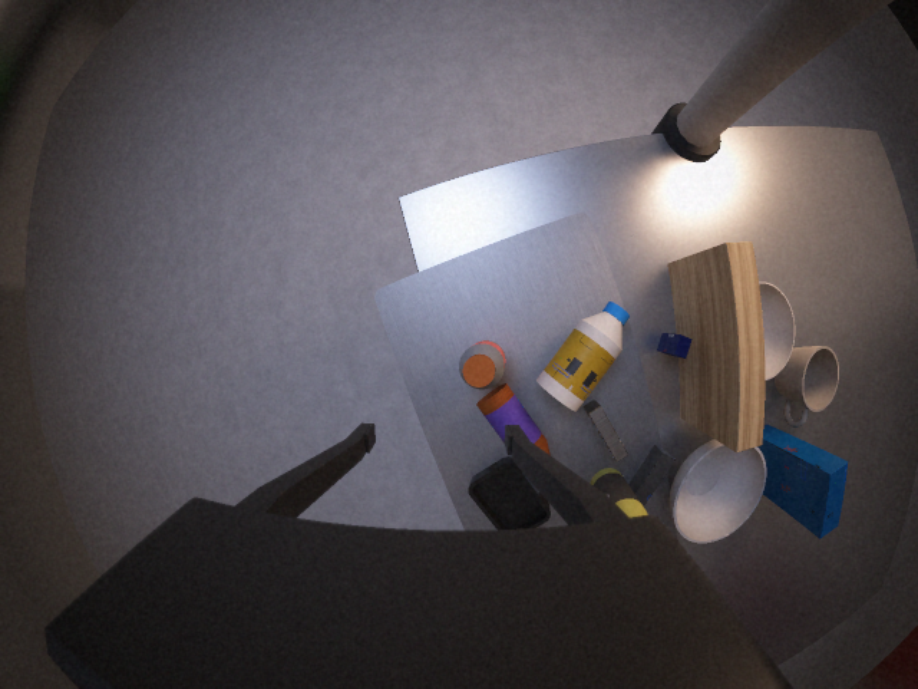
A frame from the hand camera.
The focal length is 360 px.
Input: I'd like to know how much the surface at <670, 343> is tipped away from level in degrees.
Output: 89
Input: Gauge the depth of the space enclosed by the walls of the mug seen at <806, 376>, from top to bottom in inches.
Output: 2.6
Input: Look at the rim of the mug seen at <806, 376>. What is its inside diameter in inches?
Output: 3.2
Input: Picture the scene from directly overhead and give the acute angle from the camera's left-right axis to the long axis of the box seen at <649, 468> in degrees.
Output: 62
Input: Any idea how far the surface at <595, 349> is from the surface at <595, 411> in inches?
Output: 3.0
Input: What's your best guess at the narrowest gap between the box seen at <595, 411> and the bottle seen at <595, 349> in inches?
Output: 0.5
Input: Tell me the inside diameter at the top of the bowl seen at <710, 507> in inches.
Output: 5.6
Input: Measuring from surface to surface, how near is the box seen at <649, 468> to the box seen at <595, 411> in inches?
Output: 1.7
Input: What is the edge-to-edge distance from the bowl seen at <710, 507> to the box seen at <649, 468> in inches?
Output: 0.4
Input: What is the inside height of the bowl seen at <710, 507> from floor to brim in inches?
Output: 2.3
